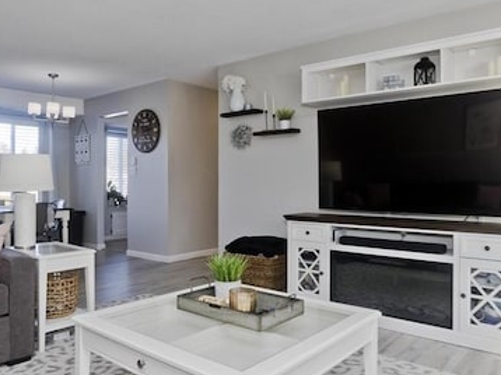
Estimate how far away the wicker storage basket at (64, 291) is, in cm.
311.1
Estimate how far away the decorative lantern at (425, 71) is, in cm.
345.7
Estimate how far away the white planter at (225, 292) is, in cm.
213.7
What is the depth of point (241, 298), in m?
1.938
